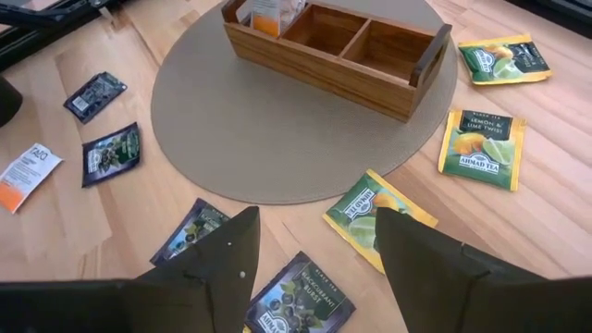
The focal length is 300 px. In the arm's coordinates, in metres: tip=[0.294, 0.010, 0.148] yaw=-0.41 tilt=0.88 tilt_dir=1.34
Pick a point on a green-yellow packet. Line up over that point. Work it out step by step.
Green-yellow packet: at (504, 60)
Spot straight below the gripper: (347, 283)
Gap right in the image ~ 0.183 m
Gap up in the image ~ 0.216 m
Image right, in the arm's axes = (cos(yaw), sin(yaw)) = (cos(-0.41), sin(-0.41)) = (0.917, -0.399)
Image up, in the arm's axes = (-sin(yaw), cos(yaw)) = (0.399, 0.917)
Move = gap right * image right + gap up * image up = 0.183 * (0.917, -0.399) + 0.216 * (0.399, 0.917) = (0.254, 0.125) m
Target = tip + move = (0.294, 0.010) + (0.254, 0.125) = (0.548, 0.135) m
Length of the move = sqrt(0.254**2 + 0.125**2) = 0.283 m
Lined up before moving (within 0.02 m)? 0.283 >= 0.02, so no
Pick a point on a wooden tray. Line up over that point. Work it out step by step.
Wooden tray: at (358, 55)
Spot straight below the gripper: (347, 283)
Gap right in the image ~ 0.032 m
Gap up in the image ~ 0.232 m
Image right, in the arm's axes = (cos(yaw), sin(yaw)) = (cos(-0.41), sin(-0.41)) = (0.917, -0.399)
Image up, in the arm's axes = (-sin(yaw), cos(yaw)) = (0.399, 0.917)
Move = gap right * image right + gap up * image up = 0.032 * (0.917, -0.399) + 0.232 * (0.399, 0.917) = (0.122, 0.200) m
Target = tip + move = (0.294, 0.010) + (0.122, 0.200) = (0.416, 0.210) m
Length of the move = sqrt(0.122**2 + 0.200**2) = 0.234 m
Lined up before moving (within 0.02 m)? 0.234 >= 0.02, so no
